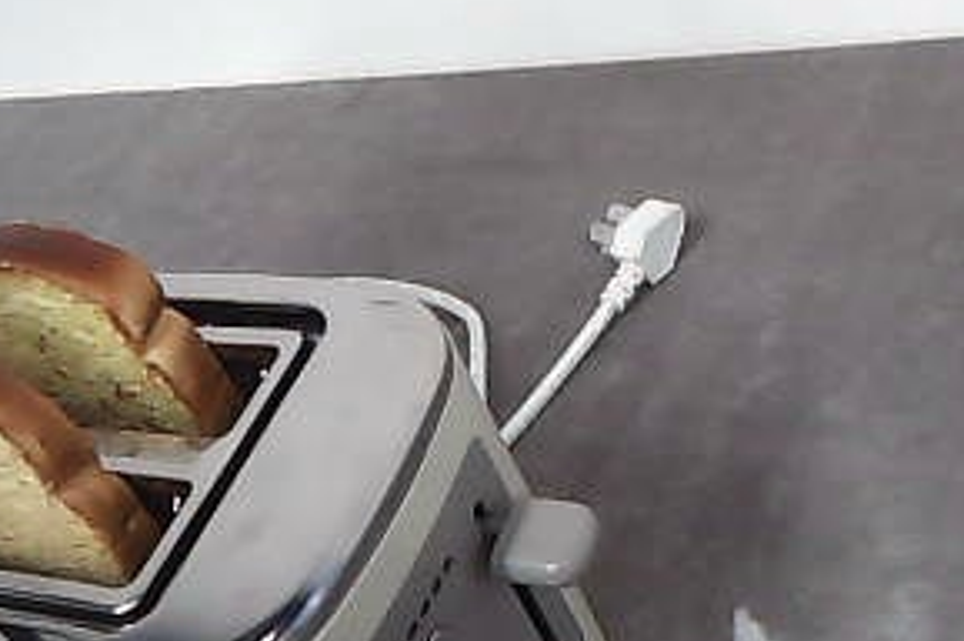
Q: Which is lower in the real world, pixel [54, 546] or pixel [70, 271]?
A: pixel [54, 546]
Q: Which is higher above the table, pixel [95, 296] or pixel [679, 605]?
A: pixel [95, 296]
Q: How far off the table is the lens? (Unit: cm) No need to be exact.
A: roughly 45 centimetres
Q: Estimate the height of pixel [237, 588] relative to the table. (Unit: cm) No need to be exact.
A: roughly 18 centimetres
